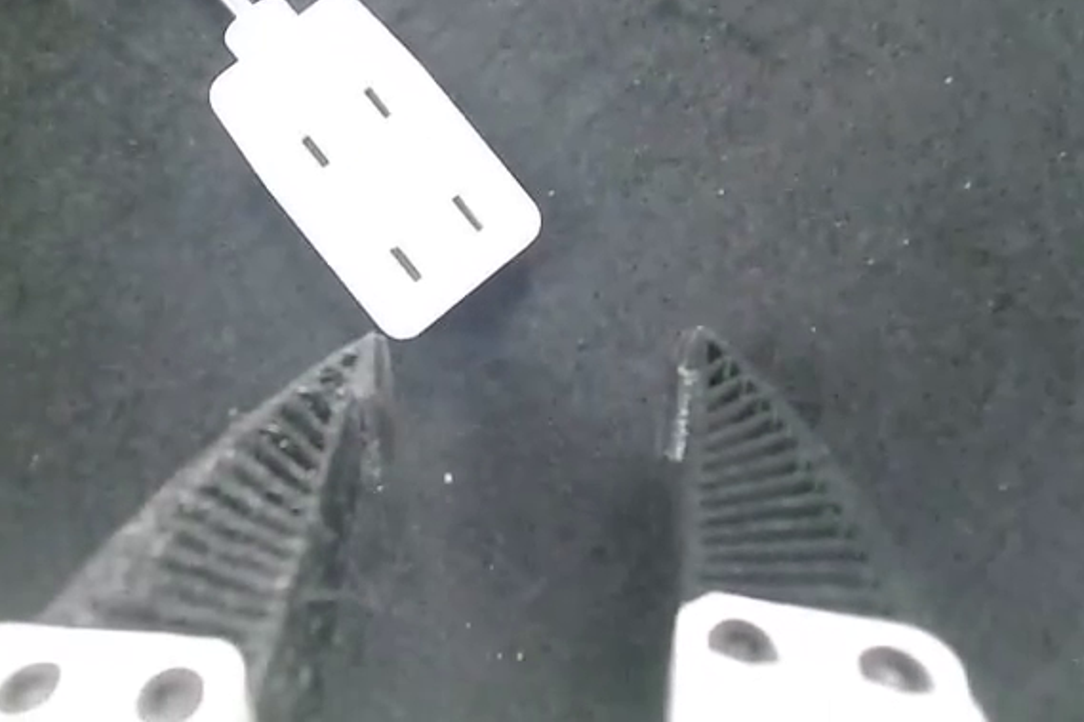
**Question:** Judging by the image, how wide do you think the outlet block at (376, 189) is?
A: 13.6 cm
B: 6.4 cm
C: 28.9 cm
D: 3.0 cm
**Answer:** D: 3.0 cm

**Question:** how big is the outlet block at (376, 189) lengthwise
A: 5.6 cm
B: 8.1 cm
C: 11.6 cm
D: 3.9 cm
**Answer:** A: 5.6 cm

**Question:** What distance separates the outlet block at (376, 189) from the camera?
A: 26.1 cm
B: 52.7 cm
C: 6.4 cm
D: 12.9 cm
**Answer:** D: 12.9 cm

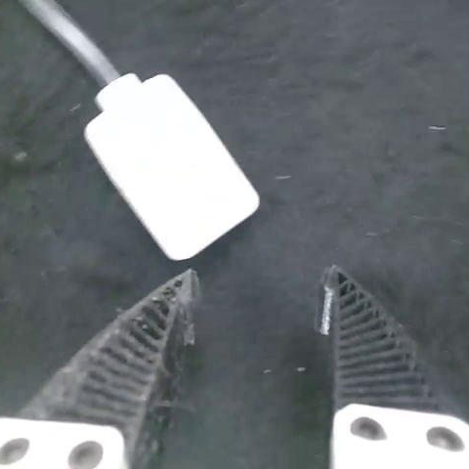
**Question:** Judging by the image, how wide do you think the white outlet block at (171, 176) is?
A: 6.3 cm
B: 3.3 cm
C: 12.0 cm
**Answer:** B: 3.3 cm

**Question:** how big is the white outlet block at (171, 176) lengthwise
A: 3.0 cm
B: 18.8 cm
C: 10.2 cm
D: 5.5 cm
**Answer:** D: 5.5 cm

**Question:** What distance separates the white outlet block at (171, 176) from the camera?
A: 6.0 cm
B: 13.0 cm
**Answer:** B: 13.0 cm

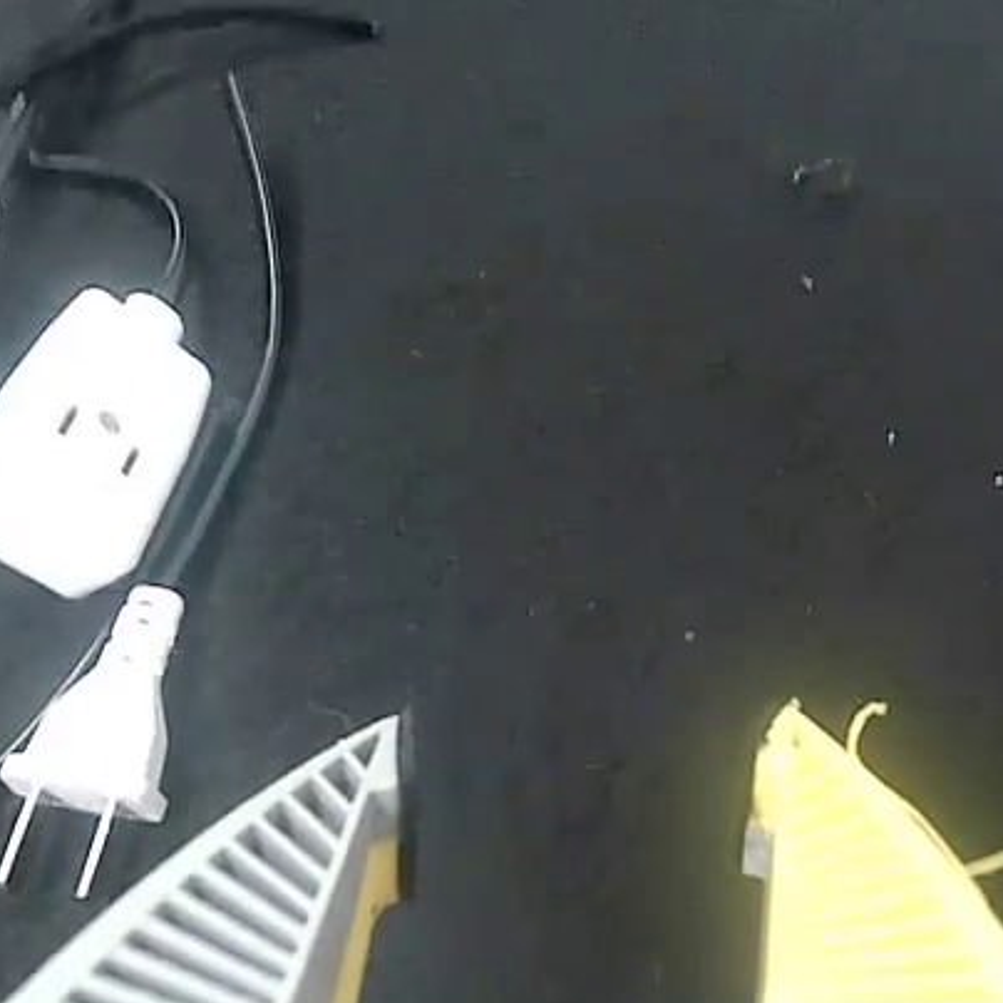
**Question:** how big is the white outlet socket at (75, 443) lengthwise
A: 5.9 cm
B: 2.7 cm
**Answer:** A: 5.9 cm

**Question:** What distance separates the white outlet socket at (75, 443) from the camera?
A: 19.0 cm
B: 11.5 cm
**Answer:** A: 19.0 cm

